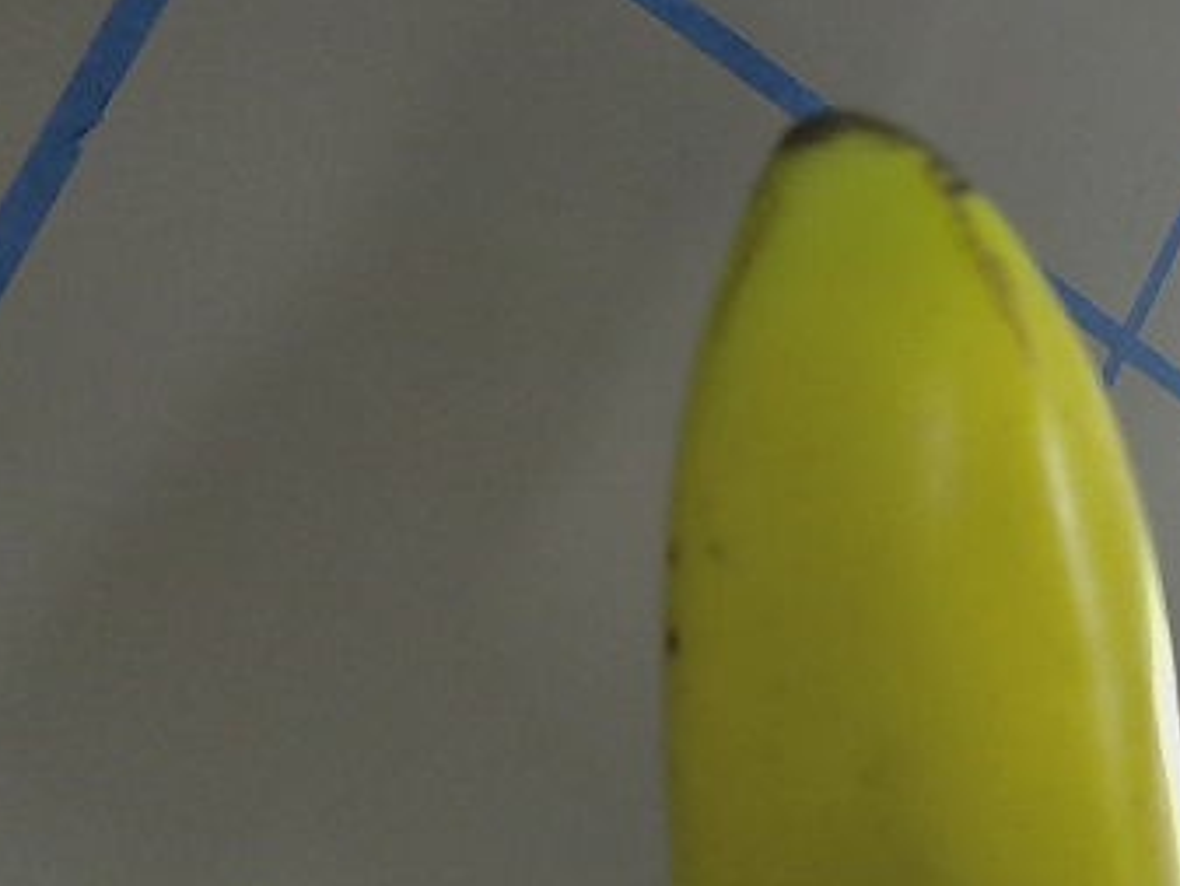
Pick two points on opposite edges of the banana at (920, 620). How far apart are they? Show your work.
Real size ~ 4.8 cm
Edges: (668, 636), (1161, 605)
Size in the image = sqrt((1161 - 668)**2 + (636 - 605)**2) = 494 px
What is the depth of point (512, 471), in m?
0.458
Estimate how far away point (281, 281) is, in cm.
39.7
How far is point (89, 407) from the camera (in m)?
0.374
